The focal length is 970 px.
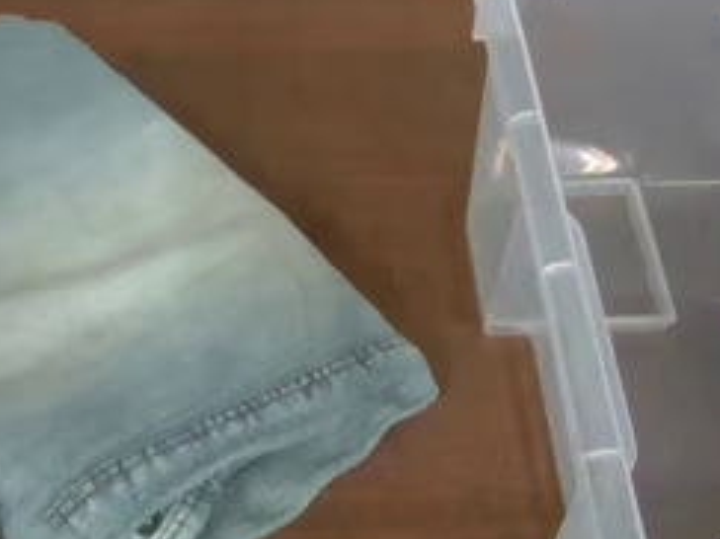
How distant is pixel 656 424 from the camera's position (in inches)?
14.96

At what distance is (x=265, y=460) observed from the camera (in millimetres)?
342

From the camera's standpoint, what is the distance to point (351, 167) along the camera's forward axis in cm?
44.0

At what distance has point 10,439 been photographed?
0.981 ft

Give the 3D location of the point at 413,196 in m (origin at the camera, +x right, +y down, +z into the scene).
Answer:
(0.022, -0.032, 0.433)

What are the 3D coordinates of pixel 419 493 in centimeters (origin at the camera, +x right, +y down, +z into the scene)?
(2.0, 8.2, 36.1)

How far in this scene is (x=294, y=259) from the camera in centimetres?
37.6

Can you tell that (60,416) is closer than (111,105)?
Yes

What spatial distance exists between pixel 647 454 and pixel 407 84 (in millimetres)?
203

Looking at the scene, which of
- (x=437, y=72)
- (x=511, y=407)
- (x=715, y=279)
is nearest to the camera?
(x=511, y=407)

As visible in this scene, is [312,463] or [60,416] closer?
[60,416]

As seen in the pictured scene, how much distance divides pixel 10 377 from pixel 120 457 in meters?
0.055

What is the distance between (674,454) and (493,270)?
9.4cm

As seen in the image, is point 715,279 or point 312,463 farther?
point 715,279

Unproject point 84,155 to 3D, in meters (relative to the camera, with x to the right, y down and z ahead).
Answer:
(-0.113, -0.047, 0.383)

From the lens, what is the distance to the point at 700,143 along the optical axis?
425 millimetres

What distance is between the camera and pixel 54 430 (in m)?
0.301

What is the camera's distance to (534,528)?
14.09 inches

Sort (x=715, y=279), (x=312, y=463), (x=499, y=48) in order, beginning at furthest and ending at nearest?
(x=715, y=279) → (x=312, y=463) → (x=499, y=48)

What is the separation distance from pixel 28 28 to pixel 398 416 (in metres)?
0.233

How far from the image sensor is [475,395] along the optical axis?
384mm

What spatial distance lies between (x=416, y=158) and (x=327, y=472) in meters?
0.160

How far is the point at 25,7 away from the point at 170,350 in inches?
9.71
